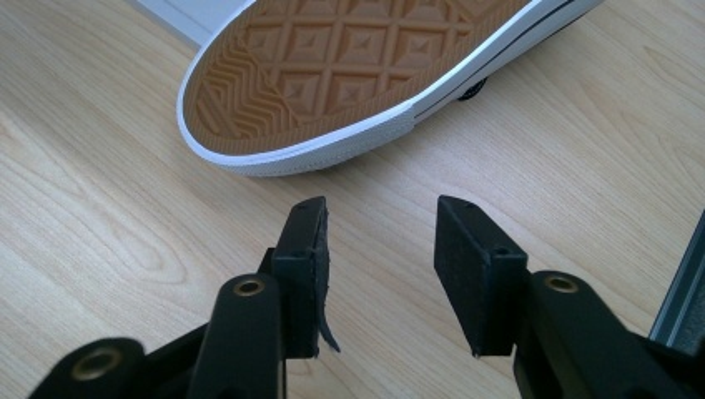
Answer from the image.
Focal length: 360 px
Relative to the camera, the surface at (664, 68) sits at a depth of 23.9 centimeters.
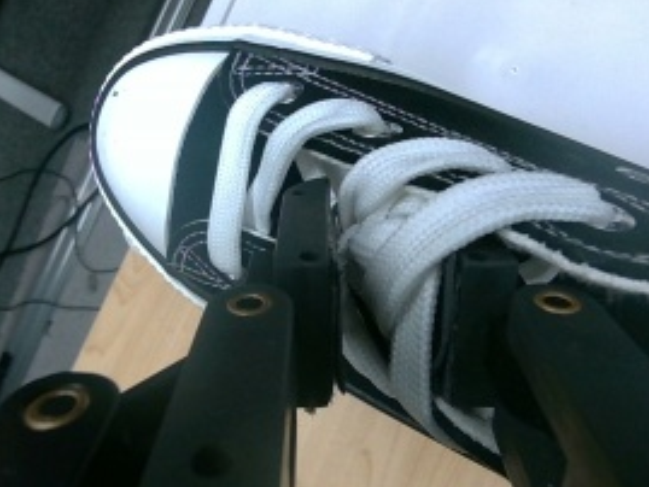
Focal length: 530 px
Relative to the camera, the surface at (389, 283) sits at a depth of 9.6 centimeters.
